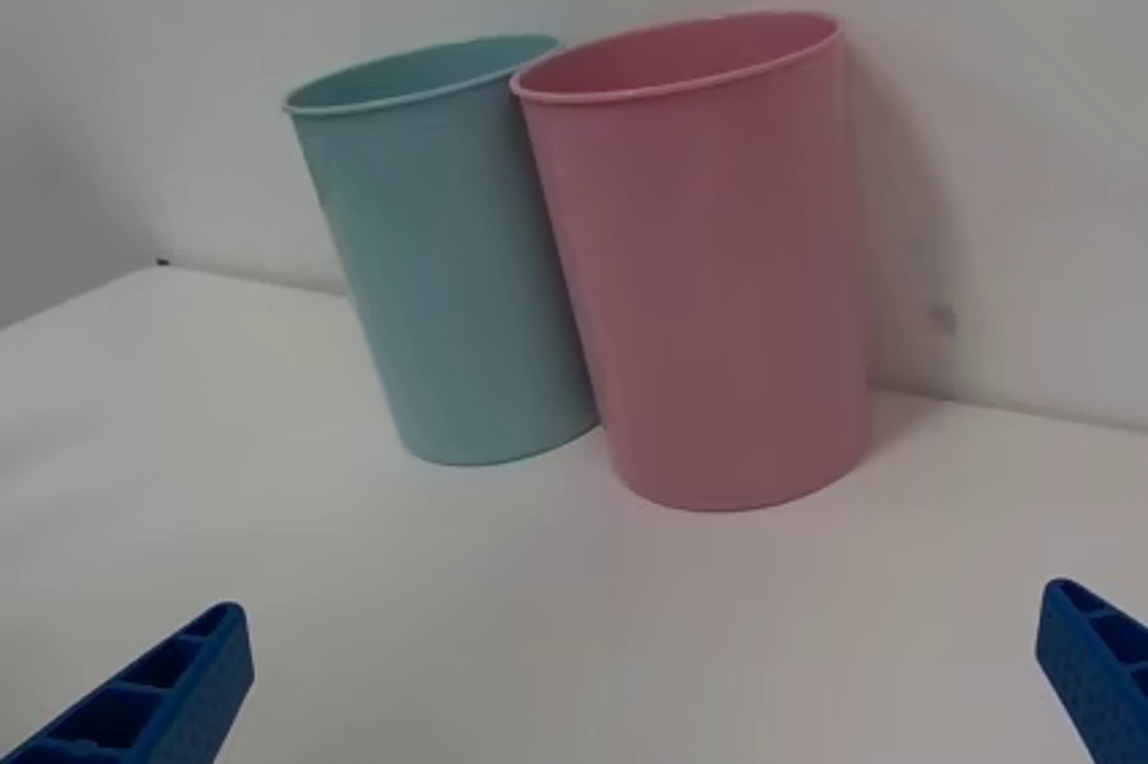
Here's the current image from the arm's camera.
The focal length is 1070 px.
Input: If the robot picked up the pink bin at (705, 220), would it need to carry it left or right to reach the light blue bin at (431, 196)?
Output: left
Input: Is the pink bin at (705, 220) too wide for a 30 centimetres grip?
Output: No
